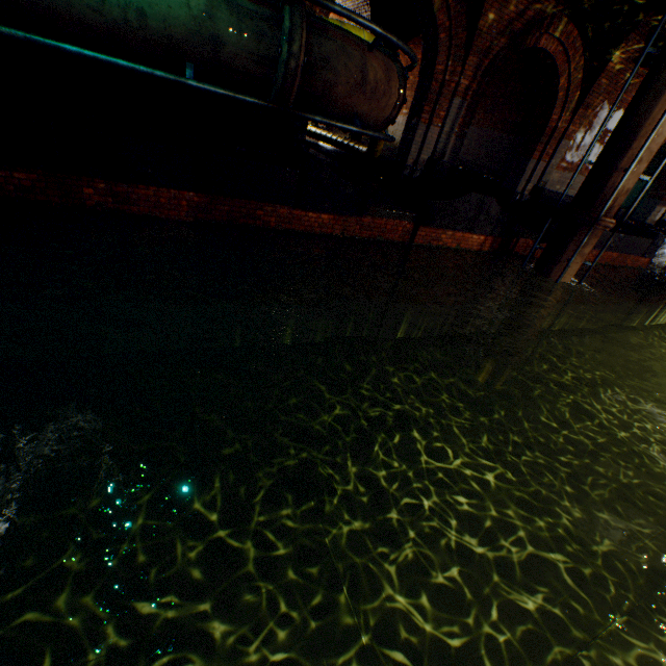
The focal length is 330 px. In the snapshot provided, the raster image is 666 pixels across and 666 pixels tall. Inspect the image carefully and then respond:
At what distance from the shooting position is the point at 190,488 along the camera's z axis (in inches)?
242

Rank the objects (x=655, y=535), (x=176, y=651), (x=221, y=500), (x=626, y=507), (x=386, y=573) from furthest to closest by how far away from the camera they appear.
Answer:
(x=626, y=507) > (x=655, y=535) > (x=221, y=500) > (x=386, y=573) > (x=176, y=651)

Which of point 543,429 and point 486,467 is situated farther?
point 543,429

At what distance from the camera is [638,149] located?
7277 mm

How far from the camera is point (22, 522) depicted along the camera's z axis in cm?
511

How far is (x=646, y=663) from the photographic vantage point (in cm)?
534

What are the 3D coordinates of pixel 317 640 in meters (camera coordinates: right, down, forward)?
(-0.22, 4.43, 4.79)

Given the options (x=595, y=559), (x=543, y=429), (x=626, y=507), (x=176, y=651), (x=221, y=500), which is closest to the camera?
(x=176, y=651)

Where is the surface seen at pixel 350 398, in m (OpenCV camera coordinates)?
(0.46, 1.73, 8.84)

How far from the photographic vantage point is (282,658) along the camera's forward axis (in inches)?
182

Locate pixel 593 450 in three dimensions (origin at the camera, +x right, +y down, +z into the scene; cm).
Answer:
(780, 350, 997)

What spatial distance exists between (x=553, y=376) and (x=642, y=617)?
26.1ft

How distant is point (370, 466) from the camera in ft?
24.9

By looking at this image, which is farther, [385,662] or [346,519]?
[346,519]

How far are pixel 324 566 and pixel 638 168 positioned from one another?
10.5 meters

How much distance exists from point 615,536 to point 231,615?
836cm

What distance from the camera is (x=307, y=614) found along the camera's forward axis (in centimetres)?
502

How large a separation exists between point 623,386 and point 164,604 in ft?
55.3

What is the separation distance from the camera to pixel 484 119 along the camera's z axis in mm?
13844

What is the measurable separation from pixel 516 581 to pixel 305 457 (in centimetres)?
459

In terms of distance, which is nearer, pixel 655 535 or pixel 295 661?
pixel 295 661

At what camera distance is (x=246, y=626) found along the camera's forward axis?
15.8 feet

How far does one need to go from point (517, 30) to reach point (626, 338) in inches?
608
